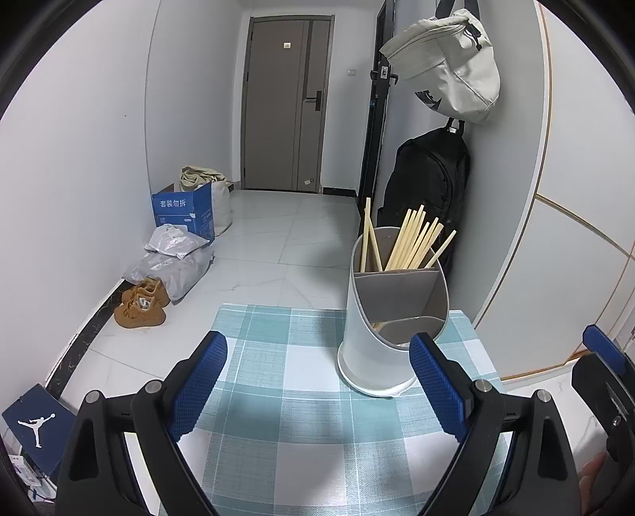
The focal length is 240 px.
Would you say point (472, 169) sits under 18 centimetres away from the camera?
no
Would point (272, 231) be farther from the viewpoint than point (388, 173)?
yes
Give the depth of point (265, 384) relative to the camera. Use a full sentence.
In camera coordinates, point (265, 384) has a depth of 27.6 centimetres.
What's nearer the camera in this picture, point (422, 278) or point (372, 166)? Use a full sentence.
The nearer to the camera, of point (422, 278) and point (372, 166), is point (422, 278).
